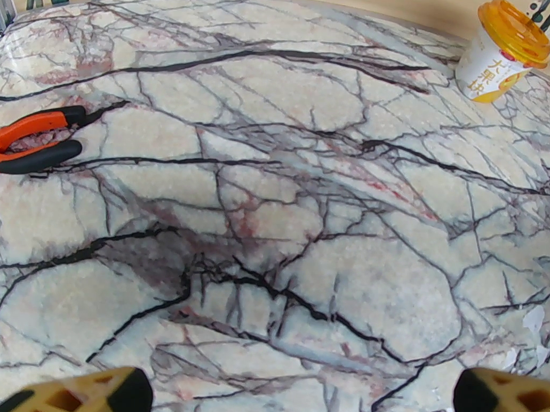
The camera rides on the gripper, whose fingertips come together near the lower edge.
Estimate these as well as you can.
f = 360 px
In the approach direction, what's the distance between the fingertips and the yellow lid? 0.246 m
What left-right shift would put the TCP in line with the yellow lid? right: 0.213 m
